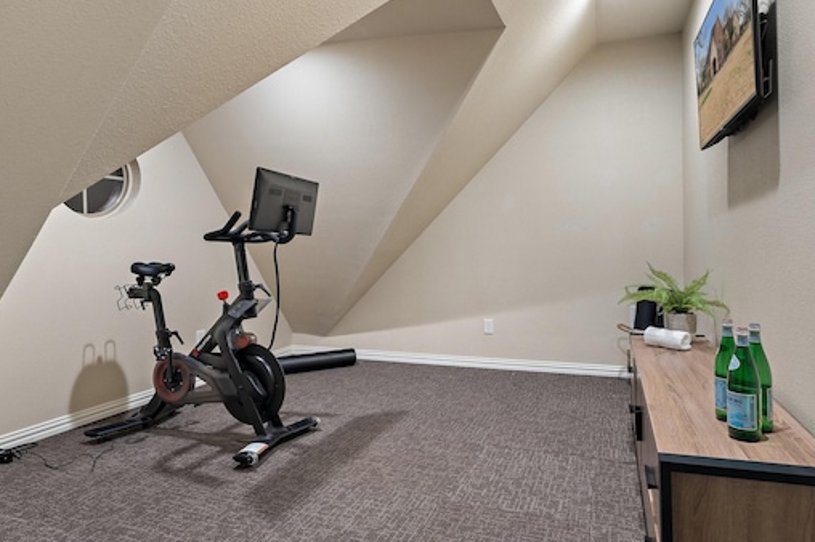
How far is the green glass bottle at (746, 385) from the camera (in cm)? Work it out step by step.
Edge pixels: (740, 327), (745, 441)
Actual size ≈ 29.2 cm
Size in pixels = sqrt((745 - 740)^2 + (441 - 327)^2) = 114 px
Focal length ≈ 470 px
Distance from the camera = focal length * actual size / size in pixels = 470 * 29.2 / 114 = 120.4 cm
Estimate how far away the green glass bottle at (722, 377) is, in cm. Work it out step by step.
Edge pixels: (728, 320), (716, 419)
Actual size ≈ 28.7 cm
Size in pixels = sqrt((728 - 716)^2 + (419 - 320)^2) = 100 px
Distance from the camera = focal length * actual size / size in pixels = 470 * 28.7 / 100 = 134.9 cm
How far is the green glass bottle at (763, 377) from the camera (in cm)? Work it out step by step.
Edge pixels: (755, 322), (771, 432)
Actual size ≈ 29.4 cm
Size in pixels = sqrt((771 - 755)^2 + (432 - 322)^2) = 111 px
Distance from the camera = focal length * actual size / size in pixels = 470 * 29.4 / 111 = 124.5 cm
